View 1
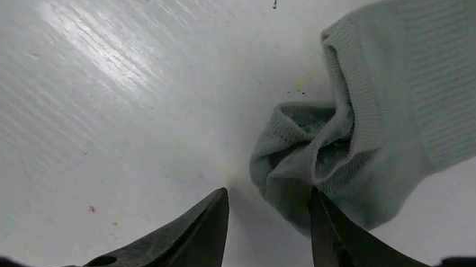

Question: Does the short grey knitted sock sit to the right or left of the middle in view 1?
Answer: right

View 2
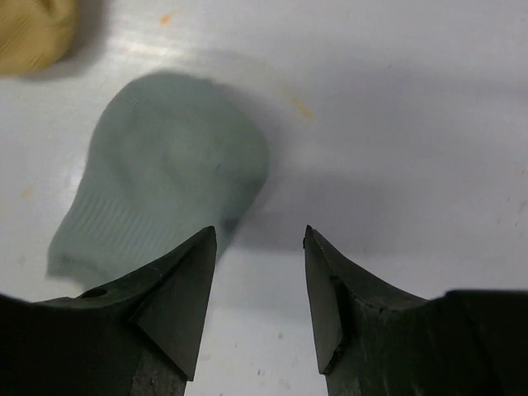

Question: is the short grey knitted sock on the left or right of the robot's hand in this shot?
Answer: left

